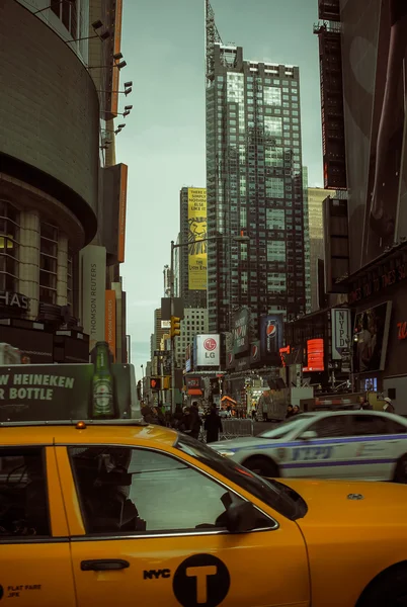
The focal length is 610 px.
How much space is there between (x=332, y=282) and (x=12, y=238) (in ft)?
113

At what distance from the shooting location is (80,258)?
4191 cm

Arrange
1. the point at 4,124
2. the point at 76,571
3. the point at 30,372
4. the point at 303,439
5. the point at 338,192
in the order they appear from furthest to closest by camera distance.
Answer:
1. the point at 338,192
2. the point at 4,124
3. the point at 303,439
4. the point at 30,372
5. the point at 76,571

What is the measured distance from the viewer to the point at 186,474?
361 cm

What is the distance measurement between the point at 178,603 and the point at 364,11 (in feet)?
189

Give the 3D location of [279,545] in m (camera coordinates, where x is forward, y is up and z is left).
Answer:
(3.35, -1.34, -0.42)

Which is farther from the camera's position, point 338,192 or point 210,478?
point 338,192

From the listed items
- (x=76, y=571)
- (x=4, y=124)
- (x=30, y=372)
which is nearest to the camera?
(x=76, y=571)

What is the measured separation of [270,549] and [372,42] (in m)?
54.1

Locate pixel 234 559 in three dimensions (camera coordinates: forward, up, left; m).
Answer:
(3.30, -1.39, -0.17)

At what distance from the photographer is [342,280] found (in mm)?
54406

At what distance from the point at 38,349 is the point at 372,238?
31256 millimetres

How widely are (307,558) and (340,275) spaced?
55228 millimetres

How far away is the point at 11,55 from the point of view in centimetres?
2838

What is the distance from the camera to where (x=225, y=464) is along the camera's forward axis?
3.87 m

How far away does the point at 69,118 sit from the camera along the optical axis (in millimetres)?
32312

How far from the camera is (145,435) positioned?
3721mm

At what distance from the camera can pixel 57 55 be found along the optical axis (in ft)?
103

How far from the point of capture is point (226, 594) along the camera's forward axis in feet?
10.7

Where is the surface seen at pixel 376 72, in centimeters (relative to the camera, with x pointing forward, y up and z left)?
(4844, 1842, -1374)

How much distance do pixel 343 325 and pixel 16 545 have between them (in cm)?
5431

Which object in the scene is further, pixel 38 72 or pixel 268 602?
pixel 38 72
